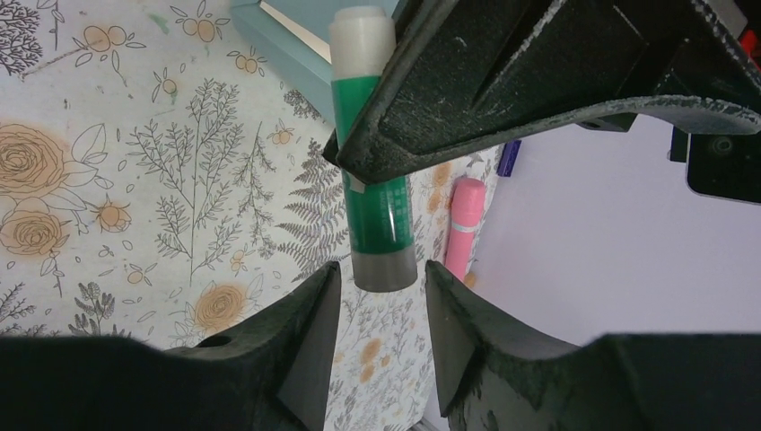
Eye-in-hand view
The fingertips would draw even with the green-labelled glue stick at (363, 39) after a forward move of 14mm.
Laterally, the green-labelled glue stick at (363, 39) lies away from the gripper tips by 4mm to the left.
